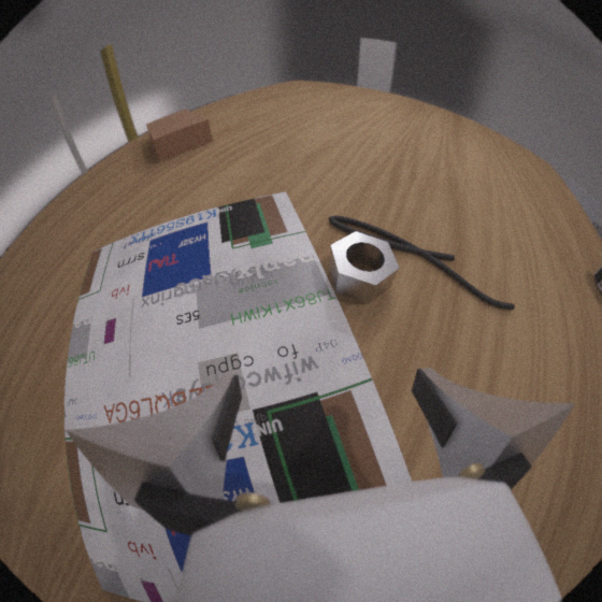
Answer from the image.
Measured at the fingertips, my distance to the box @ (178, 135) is 383 millimetres.
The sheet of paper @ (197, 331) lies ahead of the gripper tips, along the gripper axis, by 60 millimetres.
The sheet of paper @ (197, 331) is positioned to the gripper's left.
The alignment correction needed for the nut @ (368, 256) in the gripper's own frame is 36 millimetres right and 29 millimetres up.
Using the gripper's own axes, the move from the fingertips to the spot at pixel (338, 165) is 34 millimetres right, 117 millimetres up and 223 millimetres forward.
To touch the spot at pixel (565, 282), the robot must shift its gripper 293 millimetres right, 21 millimetres up and 92 millimetres forward.
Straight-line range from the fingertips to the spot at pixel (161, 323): 121 millimetres.
